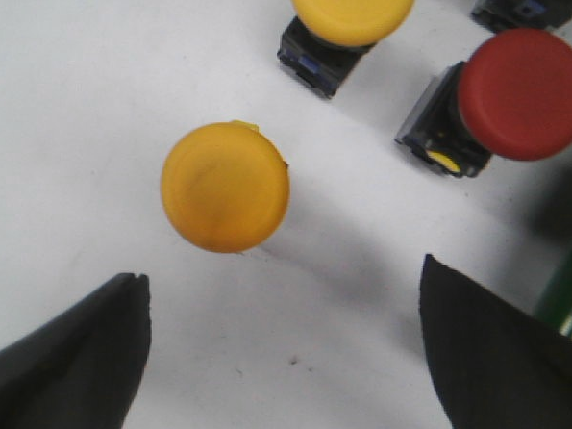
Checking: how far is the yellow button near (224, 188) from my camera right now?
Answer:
13.8 cm
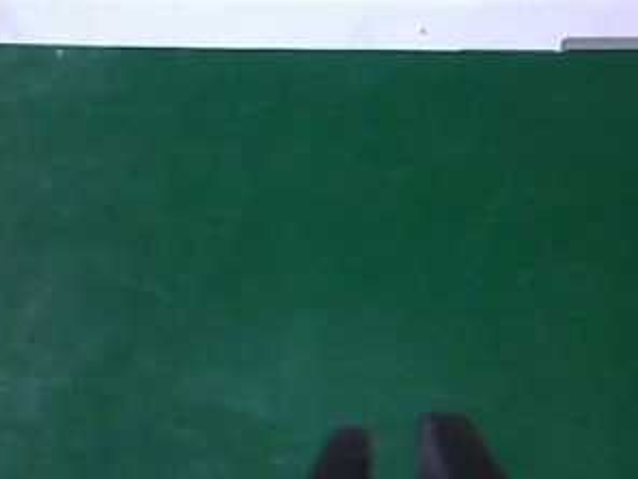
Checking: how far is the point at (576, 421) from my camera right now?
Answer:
27.1 cm
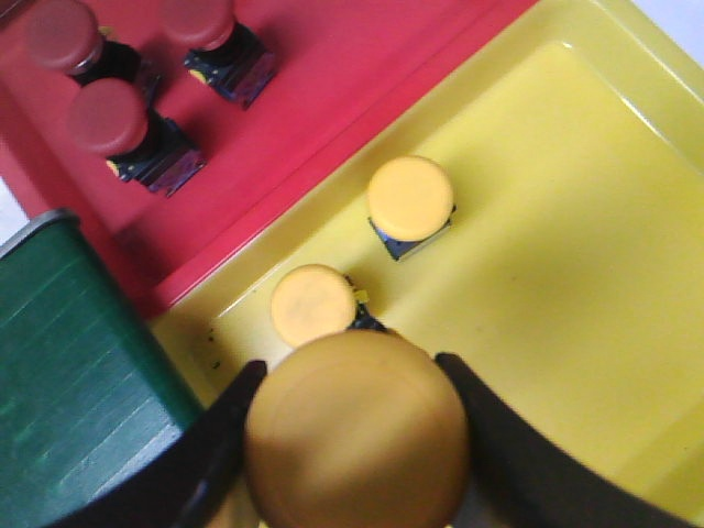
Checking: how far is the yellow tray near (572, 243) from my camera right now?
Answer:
28.9 cm
